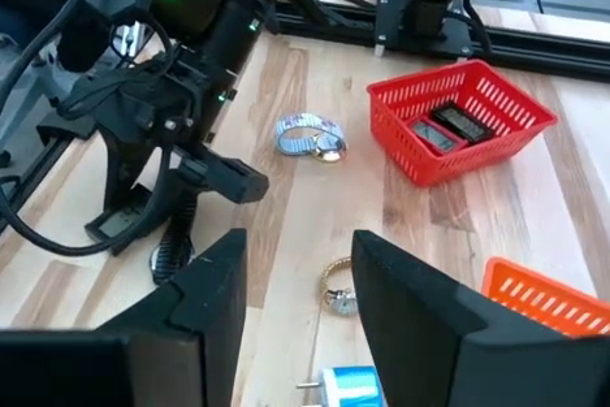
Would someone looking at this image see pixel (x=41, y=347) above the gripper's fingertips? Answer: No.
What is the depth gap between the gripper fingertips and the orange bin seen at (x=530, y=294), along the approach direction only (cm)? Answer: Still 15.0 cm.
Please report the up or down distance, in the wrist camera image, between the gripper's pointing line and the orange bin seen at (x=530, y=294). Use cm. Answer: Around 12.6 cm down, I think.
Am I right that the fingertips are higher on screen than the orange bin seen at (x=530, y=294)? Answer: Yes.
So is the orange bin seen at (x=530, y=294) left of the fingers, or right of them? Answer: Right, as far as I can tell.
